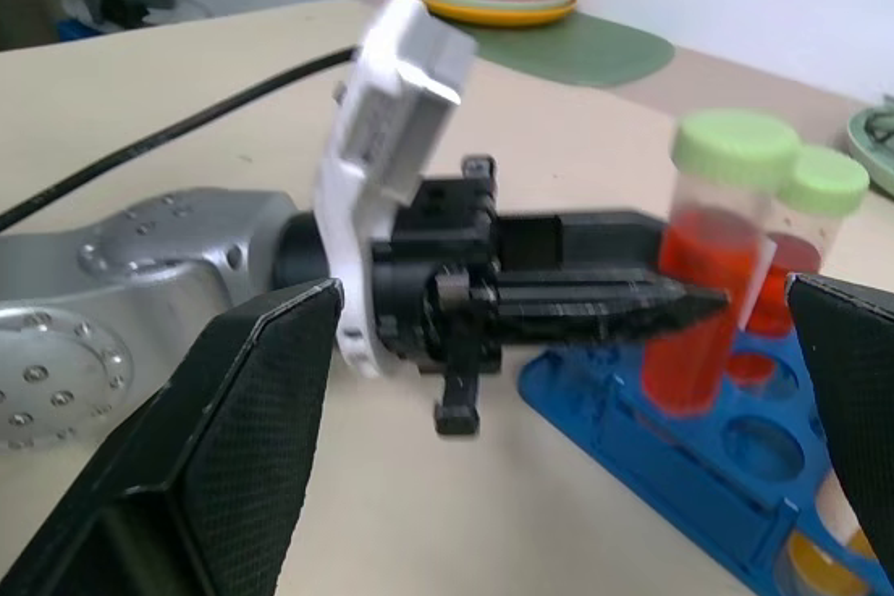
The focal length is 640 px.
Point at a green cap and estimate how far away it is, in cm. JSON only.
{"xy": [723, 144], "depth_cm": 16.7}
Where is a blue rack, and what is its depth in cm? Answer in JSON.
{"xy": [733, 475], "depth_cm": 20.3}
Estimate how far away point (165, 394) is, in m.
0.065
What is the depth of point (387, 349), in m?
0.198
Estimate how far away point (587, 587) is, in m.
0.217
